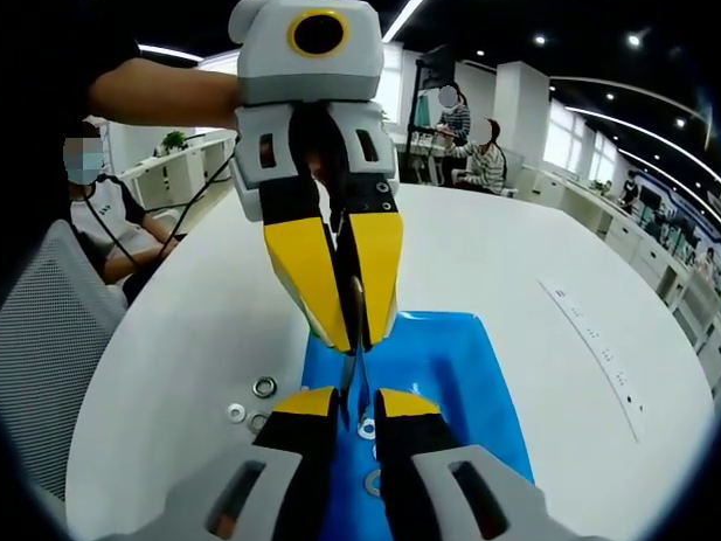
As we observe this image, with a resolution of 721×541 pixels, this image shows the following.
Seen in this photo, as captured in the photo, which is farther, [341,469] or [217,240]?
[217,240]

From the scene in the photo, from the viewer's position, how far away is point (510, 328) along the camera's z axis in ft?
0.755

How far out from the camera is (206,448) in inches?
4.48

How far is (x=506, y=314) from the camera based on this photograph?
0.248 m

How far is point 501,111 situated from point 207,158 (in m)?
4.823

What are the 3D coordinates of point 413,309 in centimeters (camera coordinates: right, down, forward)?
(5.5, 4.0, 25.2)

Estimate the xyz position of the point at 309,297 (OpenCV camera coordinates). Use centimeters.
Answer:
(-1.6, 0.8, 7.6)

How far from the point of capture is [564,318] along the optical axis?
24.4 cm

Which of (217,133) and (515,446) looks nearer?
(515,446)

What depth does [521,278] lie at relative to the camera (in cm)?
31.2

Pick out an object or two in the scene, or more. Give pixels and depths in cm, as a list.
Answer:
- thin metal tweezers (355, 345): 7.9 cm
- container (463, 380): 16.4 cm

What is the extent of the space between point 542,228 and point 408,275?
0.486 metres

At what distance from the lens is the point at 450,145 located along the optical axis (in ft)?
6.055

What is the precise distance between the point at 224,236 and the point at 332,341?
365 millimetres

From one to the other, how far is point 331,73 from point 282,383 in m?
0.209

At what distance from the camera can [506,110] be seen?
2.784 meters

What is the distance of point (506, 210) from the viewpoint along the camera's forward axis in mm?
579

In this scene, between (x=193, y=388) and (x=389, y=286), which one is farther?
(x=193, y=388)
